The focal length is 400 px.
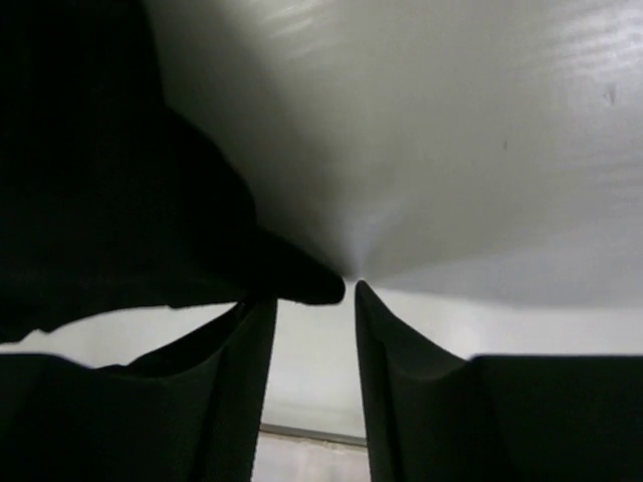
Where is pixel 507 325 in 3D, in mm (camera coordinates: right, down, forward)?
(69, 34, 152)

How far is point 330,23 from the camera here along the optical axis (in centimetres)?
8.4

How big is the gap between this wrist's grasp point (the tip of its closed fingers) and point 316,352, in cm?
7.5

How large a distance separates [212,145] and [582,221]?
106 mm

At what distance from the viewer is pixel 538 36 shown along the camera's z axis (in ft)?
0.251

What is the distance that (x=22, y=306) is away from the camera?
19.1 cm

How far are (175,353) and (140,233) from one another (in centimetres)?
6.0

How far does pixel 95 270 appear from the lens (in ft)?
0.481

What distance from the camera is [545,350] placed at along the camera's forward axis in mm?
159

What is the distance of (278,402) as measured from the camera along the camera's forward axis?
0.294 meters

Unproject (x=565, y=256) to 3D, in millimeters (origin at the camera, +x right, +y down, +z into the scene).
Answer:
(71, 6, 118)

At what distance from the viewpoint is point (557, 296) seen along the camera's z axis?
13.2 centimetres

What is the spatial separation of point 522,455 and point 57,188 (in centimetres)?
13.6

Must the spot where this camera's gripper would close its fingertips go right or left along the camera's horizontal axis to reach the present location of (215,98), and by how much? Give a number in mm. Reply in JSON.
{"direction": "left", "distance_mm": 25}

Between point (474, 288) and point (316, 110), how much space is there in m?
0.084

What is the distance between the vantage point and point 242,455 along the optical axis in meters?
0.092

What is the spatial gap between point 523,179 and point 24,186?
145mm

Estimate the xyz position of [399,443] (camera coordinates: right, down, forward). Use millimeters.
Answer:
(11, 32, 60)

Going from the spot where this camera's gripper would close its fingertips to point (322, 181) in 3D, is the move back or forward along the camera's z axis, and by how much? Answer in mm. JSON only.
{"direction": "back", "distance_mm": 31}

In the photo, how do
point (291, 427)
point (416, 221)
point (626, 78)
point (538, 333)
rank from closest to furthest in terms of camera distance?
point (626, 78), point (416, 221), point (538, 333), point (291, 427)

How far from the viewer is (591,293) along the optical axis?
128 millimetres

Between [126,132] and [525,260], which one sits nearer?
[126,132]

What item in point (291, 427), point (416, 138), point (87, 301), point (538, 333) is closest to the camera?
point (416, 138)

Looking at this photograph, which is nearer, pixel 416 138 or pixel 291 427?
pixel 416 138

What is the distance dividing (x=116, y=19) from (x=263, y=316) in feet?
0.275

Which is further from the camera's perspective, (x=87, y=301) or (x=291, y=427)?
(x=291, y=427)

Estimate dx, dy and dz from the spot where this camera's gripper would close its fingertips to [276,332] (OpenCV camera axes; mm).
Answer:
(-22, 30, 55)
